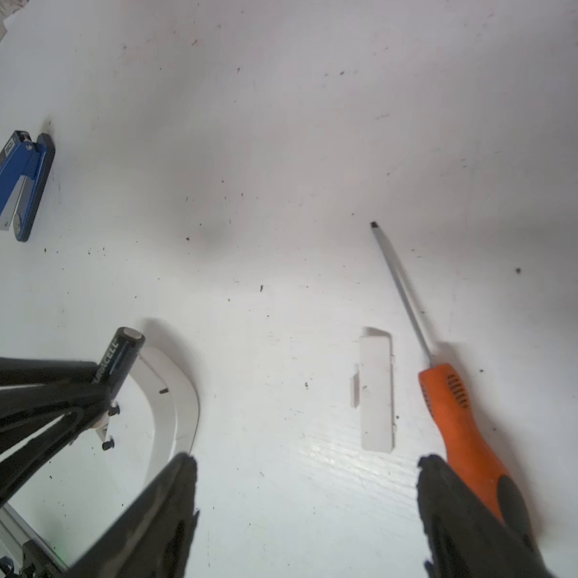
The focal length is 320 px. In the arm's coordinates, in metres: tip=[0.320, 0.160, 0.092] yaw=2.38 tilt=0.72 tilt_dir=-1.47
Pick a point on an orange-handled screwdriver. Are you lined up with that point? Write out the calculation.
Orange-handled screwdriver: pixel (461, 424)
Where the gripper would land if it went straight down: (398, 387)
Offset right in the picture ~ 0.032 m
Offset up in the picture ~ -0.004 m
Picture right, in the arm's axes = (cos(yaw), sin(yaw)) = (cos(2.38), sin(2.38)) = (-0.724, 0.690)
Picture up, in the arm's axes = (-sin(yaw), cos(yaw)) = (-0.690, -0.724)
Move = offset right * picture right + offset up * picture up = 0.032 * (-0.724, 0.690) + (-0.004) * (-0.690, -0.724) = (-0.020, 0.025) m
Target = tip + move = (0.320, 0.160) + (-0.020, 0.025) = (0.300, 0.185) m
Length of the move = sqrt((-0.020)**2 + 0.025**2) = 0.032 m
Lined up (within 0.02 m)? 0.032 >= 0.02, so no
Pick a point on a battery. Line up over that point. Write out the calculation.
Battery: pixel (120, 359)
Where the gripper would land if it went straight down: (398, 387)
Offset right in the picture ~ -0.115 m
Offset up in the picture ~ 0.015 m
Picture right, in the arm's axes = (cos(yaw), sin(yaw)) = (cos(2.38), sin(2.38)) = (-0.724, 0.690)
Picture up, in the arm's axes = (-sin(yaw), cos(yaw)) = (-0.690, -0.724)
Move = offset right * picture right + offset up * picture up = -0.115 * (-0.724, 0.690) + 0.015 * (-0.690, -0.724) = (0.073, -0.090) m
Target = tip + move = (0.320, 0.160) + (0.073, -0.090) = (0.393, 0.070) m
Length of the move = sqrt(0.073**2 + (-0.090)**2) = 0.116 m
Already lined up (within 0.02 m)? 0.116 >= 0.02, so no
